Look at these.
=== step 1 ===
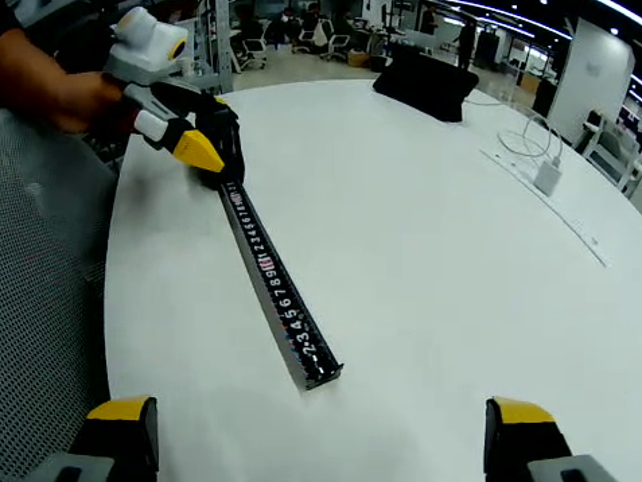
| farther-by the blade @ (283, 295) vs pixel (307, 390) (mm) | 38 |
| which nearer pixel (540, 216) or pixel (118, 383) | pixel (118, 383) |
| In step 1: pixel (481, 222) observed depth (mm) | 295 |
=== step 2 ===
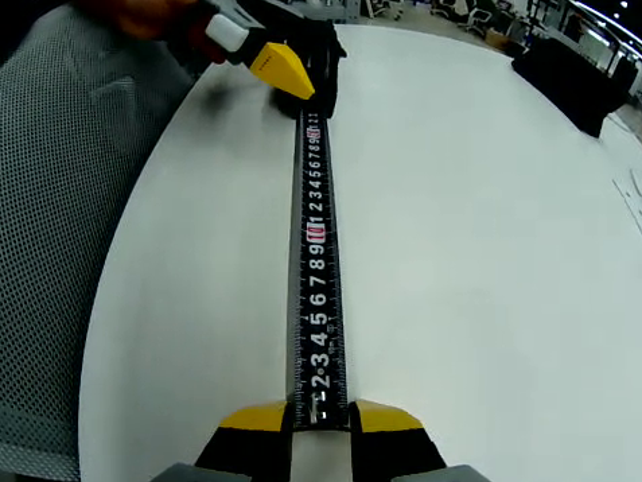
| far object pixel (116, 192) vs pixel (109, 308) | pixel (116, 192) |
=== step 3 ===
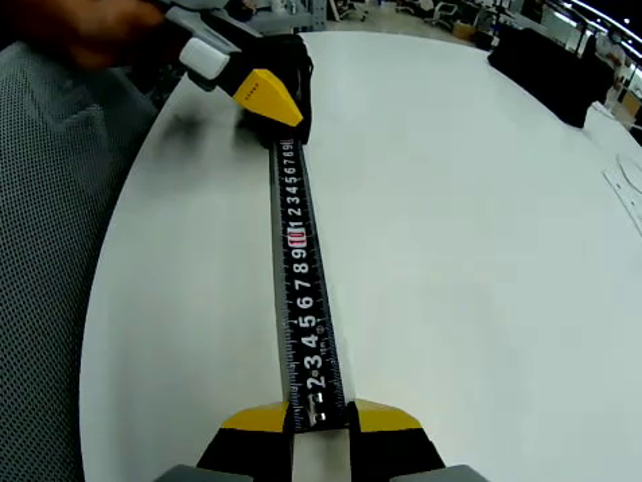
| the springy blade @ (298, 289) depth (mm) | 140 |
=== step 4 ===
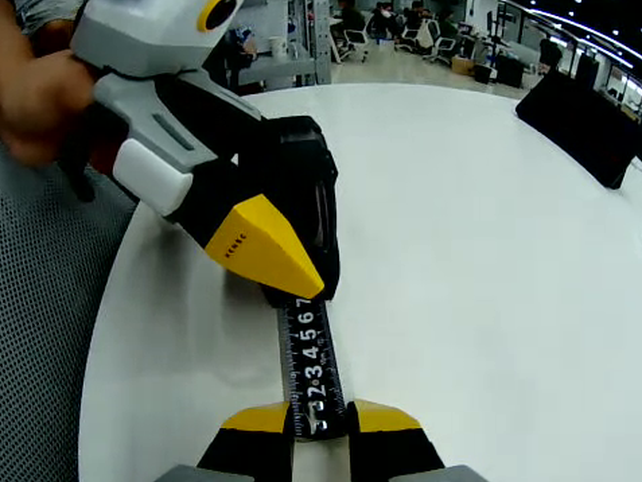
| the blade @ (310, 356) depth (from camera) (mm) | 127 |
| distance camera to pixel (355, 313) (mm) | 154 |
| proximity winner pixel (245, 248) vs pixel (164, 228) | pixel (245, 248) |
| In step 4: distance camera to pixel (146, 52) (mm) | 90 |
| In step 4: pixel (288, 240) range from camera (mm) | 114 |
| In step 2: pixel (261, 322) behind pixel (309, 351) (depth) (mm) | 22 |
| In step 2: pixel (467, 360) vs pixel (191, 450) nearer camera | pixel (191, 450) |
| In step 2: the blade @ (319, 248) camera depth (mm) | 154 |
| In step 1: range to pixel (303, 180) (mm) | 324 |
